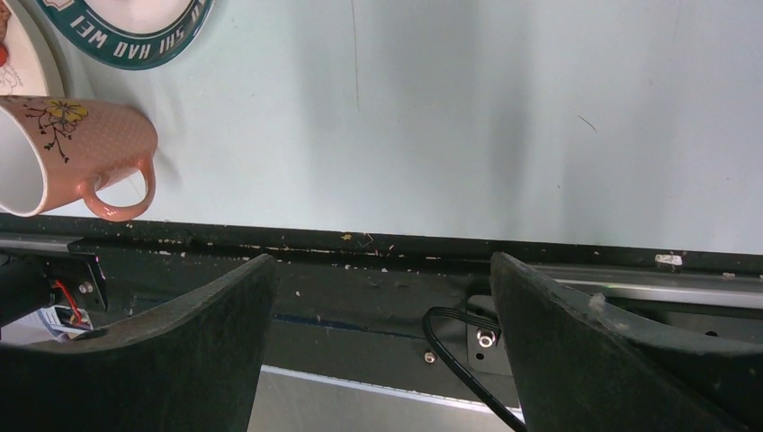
In image coordinates, the gripper lies on the following side of the plate at (133,33): right.
The vertical direction in the picture that takes the mug to the plate at (133,33) is up.
